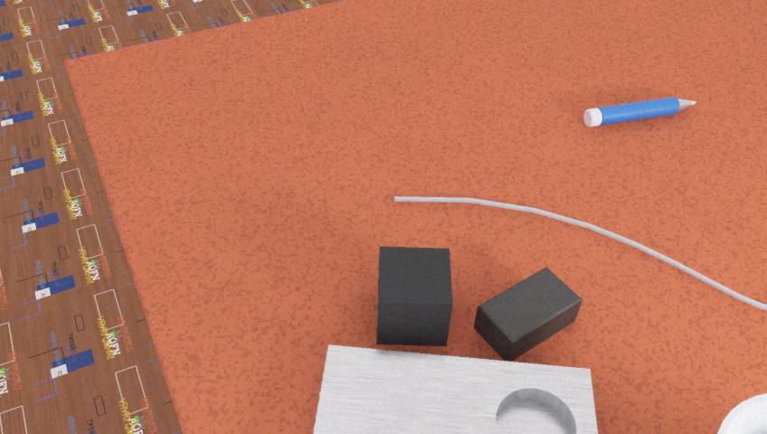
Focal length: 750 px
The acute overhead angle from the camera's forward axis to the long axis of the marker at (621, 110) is 74 degrees.
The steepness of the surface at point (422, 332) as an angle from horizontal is 90 degrees.
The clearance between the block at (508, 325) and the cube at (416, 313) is 1.8 cm.
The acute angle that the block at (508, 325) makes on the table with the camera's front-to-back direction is 53 degrees.
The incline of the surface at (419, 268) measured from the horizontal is 0 degrees.
